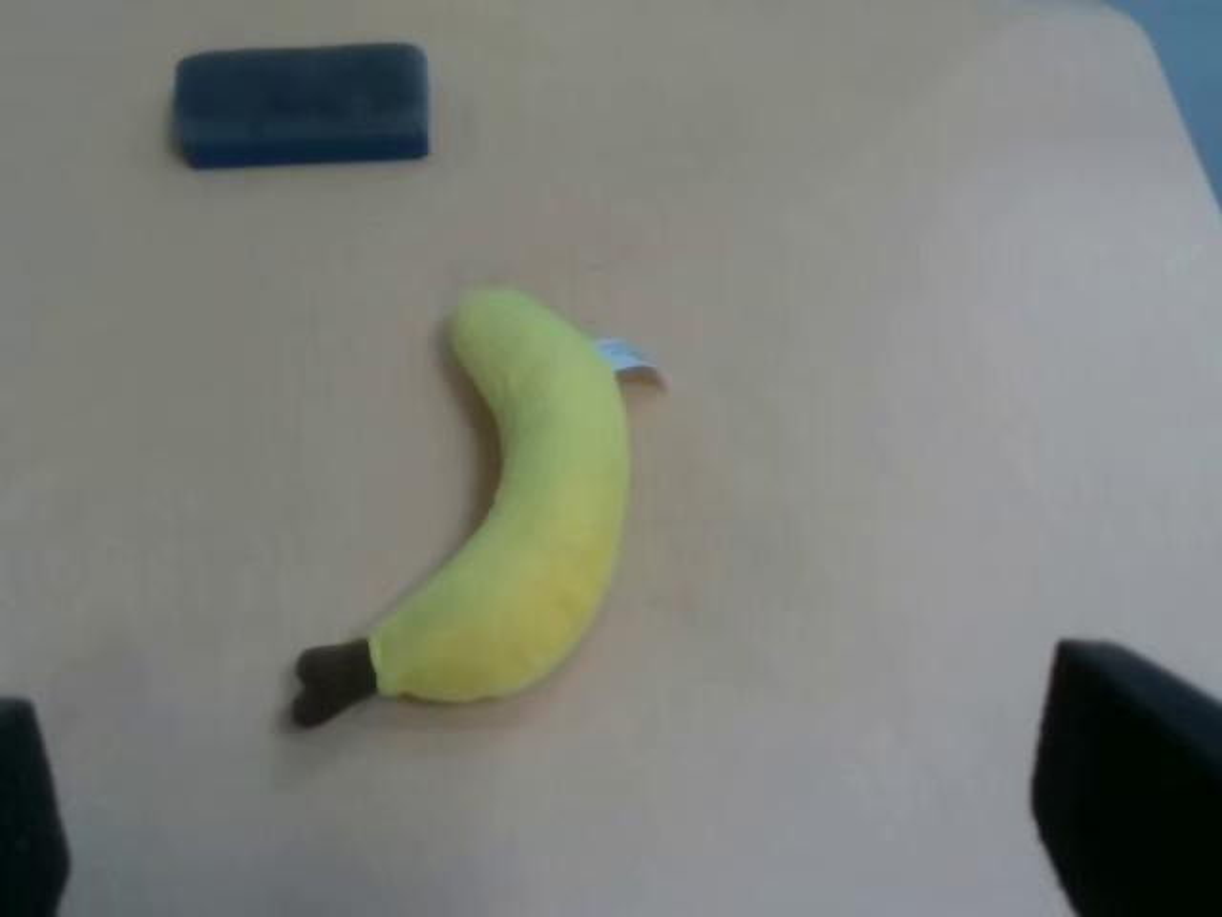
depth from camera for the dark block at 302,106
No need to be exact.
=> 52 centimeters.
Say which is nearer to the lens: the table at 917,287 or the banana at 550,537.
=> The banana.
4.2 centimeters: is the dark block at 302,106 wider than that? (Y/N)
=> Y.
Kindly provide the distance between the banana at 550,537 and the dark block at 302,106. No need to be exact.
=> 26 centimeters.
